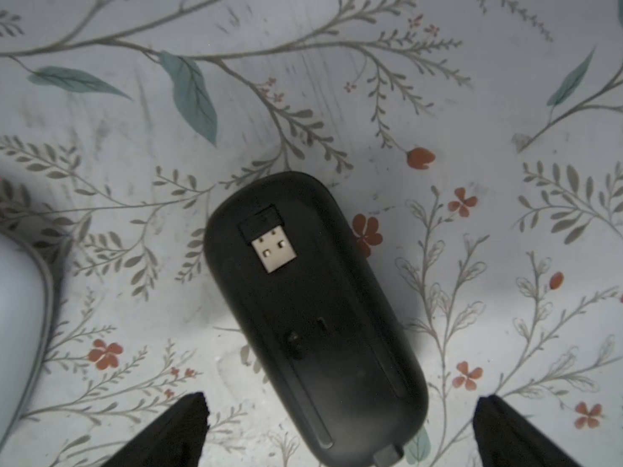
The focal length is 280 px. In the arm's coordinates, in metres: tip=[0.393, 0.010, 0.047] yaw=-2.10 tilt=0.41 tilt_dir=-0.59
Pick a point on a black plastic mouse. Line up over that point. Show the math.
Black plastic mouse: pixel (295, 278)
Spot straight below the gripper: (344, 392)
Error right in the picture ≈ -0.019 m
Error up in the picture ≈ 0.040 m
Picture right, in the arm's axes = (cos(yaw), sin(yaw)) = (cos(-2.10), sin(-2.10)) = (-0.505, -0.863)
Picture up, in the arm's axes = (-sin(yaw), cos(yaw)) = (0.863, -0.505)
Move = error right · picture right + error up · picture up = -0.019 · (-0.505, -0.863) + 0.040 · (0.863, -0.505) = (0.044, -0.004) m
New position = tip + move = (0.393, 0.010) + (0.044, -0.004) = (0.437, 0.006) m
Length of the move = √(0.044² + (-0.004)²) = 0.044 m
Lined up before moving (within 0.02 m)? 0.044 ≥ 0.02, so no
